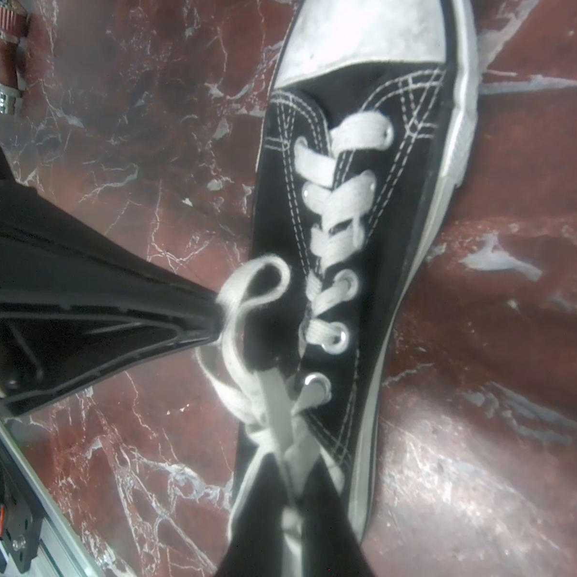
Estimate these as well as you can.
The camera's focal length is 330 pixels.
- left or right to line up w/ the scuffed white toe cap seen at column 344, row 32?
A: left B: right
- B
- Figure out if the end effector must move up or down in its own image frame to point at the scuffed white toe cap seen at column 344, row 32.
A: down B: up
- B
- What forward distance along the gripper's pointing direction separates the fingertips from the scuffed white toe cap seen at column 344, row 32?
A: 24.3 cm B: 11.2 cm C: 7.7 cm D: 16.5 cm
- C
